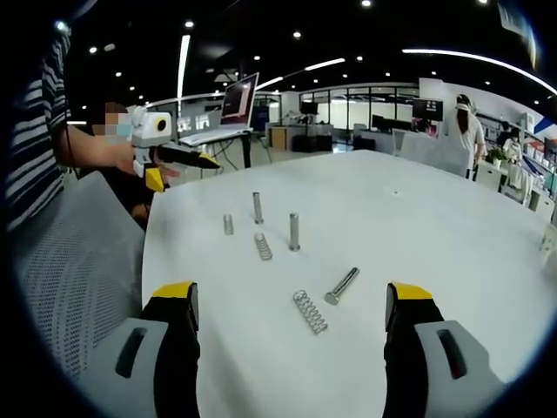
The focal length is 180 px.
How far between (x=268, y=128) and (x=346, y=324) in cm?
557.5

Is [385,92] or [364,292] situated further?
[385,92]

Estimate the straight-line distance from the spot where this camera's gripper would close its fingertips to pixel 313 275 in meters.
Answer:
0.098

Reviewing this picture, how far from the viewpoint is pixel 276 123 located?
5.374m

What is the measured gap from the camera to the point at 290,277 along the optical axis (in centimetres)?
21.5

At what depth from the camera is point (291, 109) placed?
5.436m

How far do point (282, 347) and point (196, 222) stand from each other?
0.295 meters

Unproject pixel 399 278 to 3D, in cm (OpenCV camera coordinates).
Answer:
(14.6, 9.3, 19.2)

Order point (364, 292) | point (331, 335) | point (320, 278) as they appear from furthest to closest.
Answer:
point (320, 278)
point (364, 292)
point (331, 335)

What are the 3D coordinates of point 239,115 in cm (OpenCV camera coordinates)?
(-20.2, -39.4, 71.5)

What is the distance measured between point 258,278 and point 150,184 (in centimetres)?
20.1

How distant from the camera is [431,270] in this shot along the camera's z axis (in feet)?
0.625

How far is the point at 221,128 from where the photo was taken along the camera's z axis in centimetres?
87.5

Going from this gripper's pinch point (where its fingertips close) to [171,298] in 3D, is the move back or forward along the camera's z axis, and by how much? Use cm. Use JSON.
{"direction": "back", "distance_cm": 5.8}

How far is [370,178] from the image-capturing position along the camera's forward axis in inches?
22.17

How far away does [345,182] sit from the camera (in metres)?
0.527

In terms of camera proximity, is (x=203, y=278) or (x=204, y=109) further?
(x=204, y=109)

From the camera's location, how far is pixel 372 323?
0.144m

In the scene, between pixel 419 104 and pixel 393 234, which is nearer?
pixel 393 234

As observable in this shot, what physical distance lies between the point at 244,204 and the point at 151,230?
0.223 m

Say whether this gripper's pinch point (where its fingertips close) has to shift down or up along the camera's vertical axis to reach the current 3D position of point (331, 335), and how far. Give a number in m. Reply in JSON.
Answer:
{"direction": "down", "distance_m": 0.060}

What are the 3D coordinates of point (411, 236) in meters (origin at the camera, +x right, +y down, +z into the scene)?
(0.220, 0.053, 0.268)

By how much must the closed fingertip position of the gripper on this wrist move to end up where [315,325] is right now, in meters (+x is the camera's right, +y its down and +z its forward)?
(0.025, 0.055, 0.027)

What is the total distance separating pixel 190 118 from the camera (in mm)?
4317

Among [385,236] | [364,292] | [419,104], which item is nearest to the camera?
[364,292]

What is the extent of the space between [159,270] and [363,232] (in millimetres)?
333

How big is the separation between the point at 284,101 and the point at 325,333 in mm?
6270
